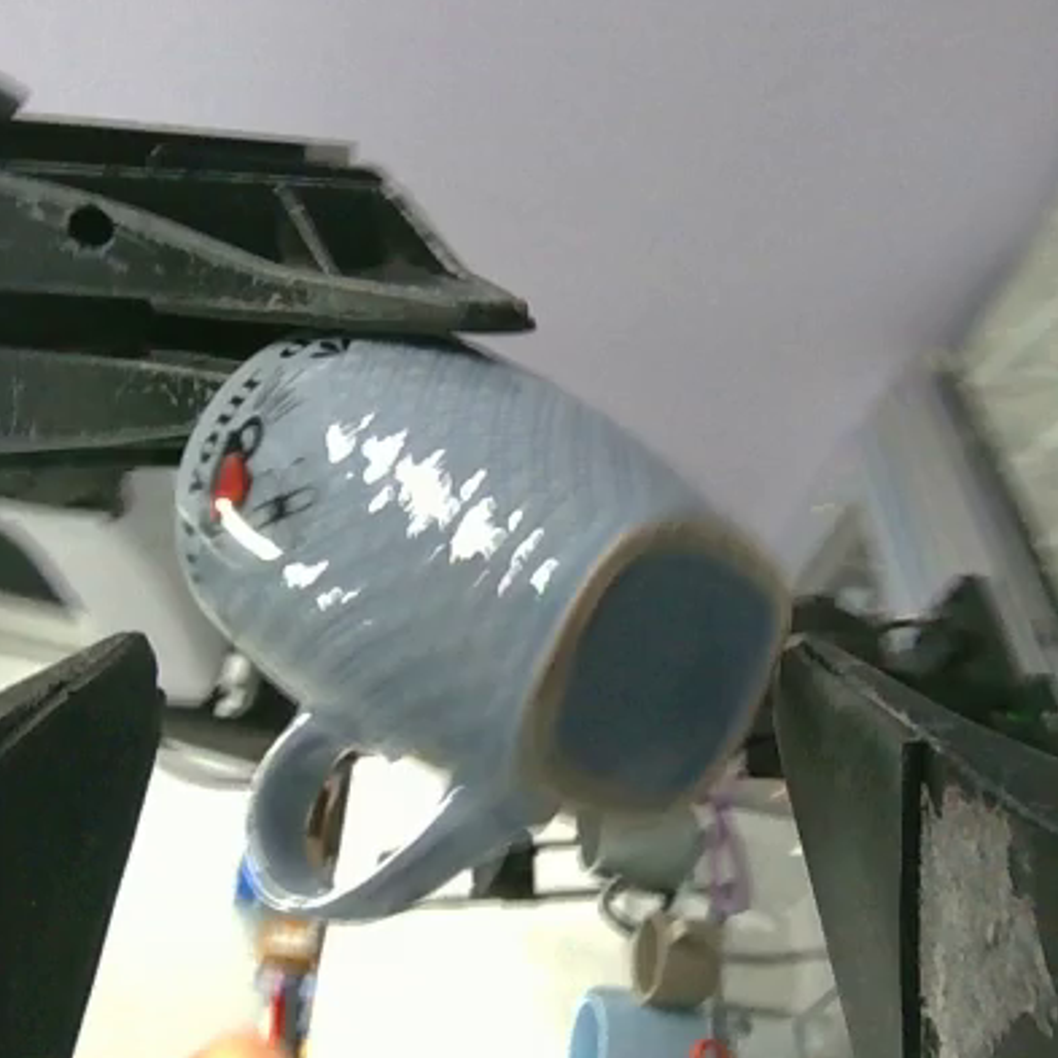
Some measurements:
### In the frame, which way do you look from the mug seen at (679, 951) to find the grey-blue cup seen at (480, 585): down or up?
up

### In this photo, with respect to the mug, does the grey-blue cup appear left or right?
left

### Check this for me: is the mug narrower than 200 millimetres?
yep

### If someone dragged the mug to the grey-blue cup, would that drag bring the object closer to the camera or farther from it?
closer

